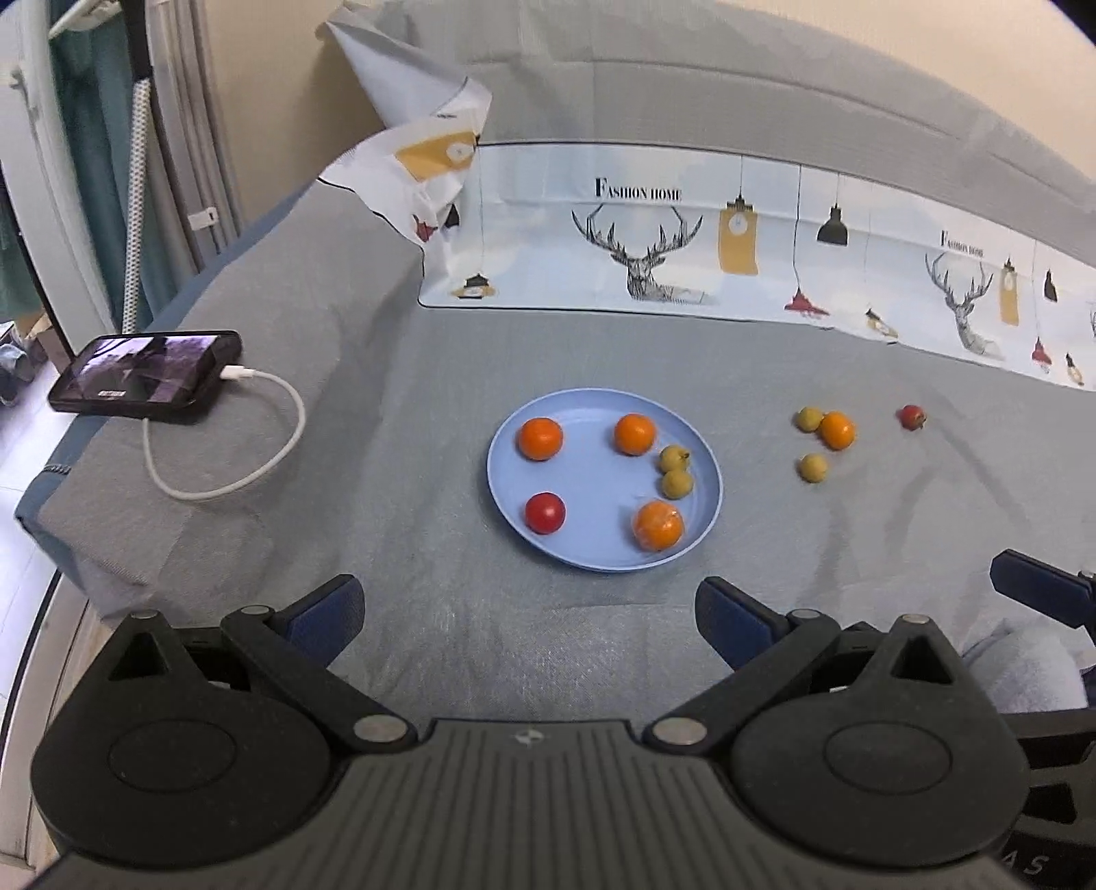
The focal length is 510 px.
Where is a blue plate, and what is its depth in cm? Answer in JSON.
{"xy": [588, 555], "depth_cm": 38.4}
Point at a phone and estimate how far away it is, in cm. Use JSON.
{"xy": [147, 383], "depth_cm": 25.5}
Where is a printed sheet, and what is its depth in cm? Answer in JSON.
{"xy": [685, 232], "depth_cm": 68.0}
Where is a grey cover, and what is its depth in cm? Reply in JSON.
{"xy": [438, 357], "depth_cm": 55.3}
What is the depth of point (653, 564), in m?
0.355
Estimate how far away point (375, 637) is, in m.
0.332
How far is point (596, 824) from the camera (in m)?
0.044
